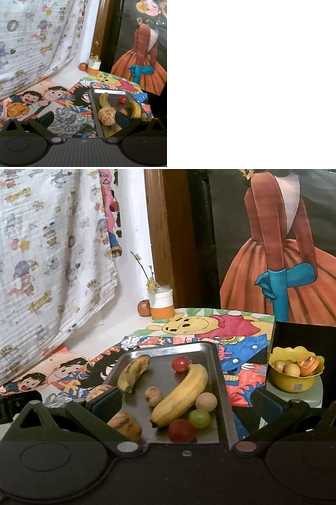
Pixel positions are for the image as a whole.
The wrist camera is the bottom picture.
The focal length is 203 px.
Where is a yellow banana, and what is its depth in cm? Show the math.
Location: (182, 394)
Opposite edges: (172, 390), (191, 405)
Span in the image = √((191 - 172)² + (405 - 390)²) = 24 px
Physical span ≈ 3.1 cm
Depth = focal length × physical span / span in the image = 203 × 3.1 / 24 = 26.2 cm
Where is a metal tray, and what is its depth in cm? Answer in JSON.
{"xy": [212, 351], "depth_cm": 38.0}
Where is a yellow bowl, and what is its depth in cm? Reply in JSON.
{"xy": [293, 381], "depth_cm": 56.9}
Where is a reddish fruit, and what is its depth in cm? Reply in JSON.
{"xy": [144, 307], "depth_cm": 69.0}
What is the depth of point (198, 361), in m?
0.377
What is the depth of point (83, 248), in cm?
47.4
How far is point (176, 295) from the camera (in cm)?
71.3
